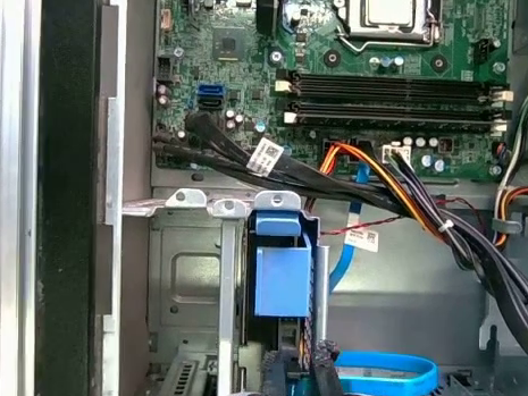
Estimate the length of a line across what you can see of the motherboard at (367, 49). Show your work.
Real size ≈ 24.3 cm
Edge pixels: (158, 49), (508, 49)
Size in the image = 508 - 158 = 350 px
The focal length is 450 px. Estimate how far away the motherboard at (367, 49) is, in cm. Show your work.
Depth = focal length × real size / size in the image = 450 × 24.3 / 350 = 31.2 cm
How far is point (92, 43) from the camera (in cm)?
14.8
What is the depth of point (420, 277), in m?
0.33
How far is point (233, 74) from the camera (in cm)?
30.5
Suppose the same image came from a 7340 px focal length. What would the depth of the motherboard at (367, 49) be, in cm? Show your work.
Depth = focal length × real size / size in the image = 7340 × 24.3 / 350 = 509.6 cm
